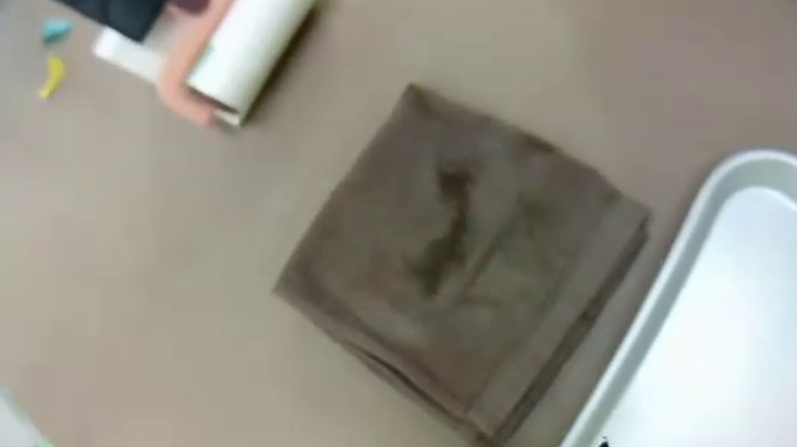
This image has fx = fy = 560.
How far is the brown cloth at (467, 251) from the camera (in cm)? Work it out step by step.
Real size: about 16.4 cm
Endpoints: (381, 374), (545, 141)
Size in pixels = sqrt((545 - 381)^2 + (374 - 141)^2) = 285 px
Depth = focal length * real size / size in pixels = 560 * 16.4 / 285 = 32.2 cm
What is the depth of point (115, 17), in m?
0.285
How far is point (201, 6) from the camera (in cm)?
31.2
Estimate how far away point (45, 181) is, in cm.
44.1
